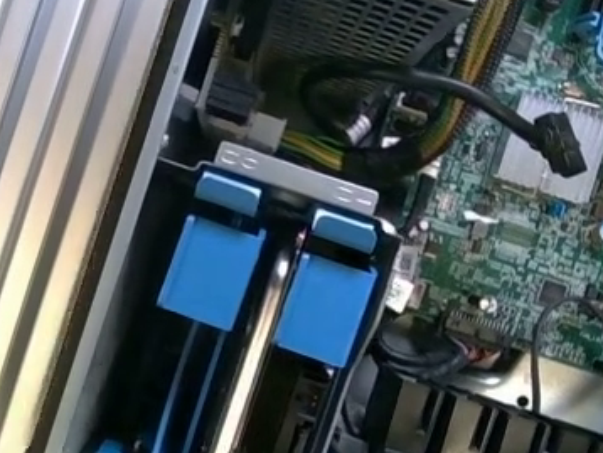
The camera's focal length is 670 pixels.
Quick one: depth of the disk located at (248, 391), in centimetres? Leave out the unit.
18.1
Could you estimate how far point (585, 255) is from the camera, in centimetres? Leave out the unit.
32.7
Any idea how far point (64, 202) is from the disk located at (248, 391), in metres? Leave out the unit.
0.189
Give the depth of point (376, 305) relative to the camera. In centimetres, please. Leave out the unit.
17.9
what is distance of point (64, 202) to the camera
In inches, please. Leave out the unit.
12.9
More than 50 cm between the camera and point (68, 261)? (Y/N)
N
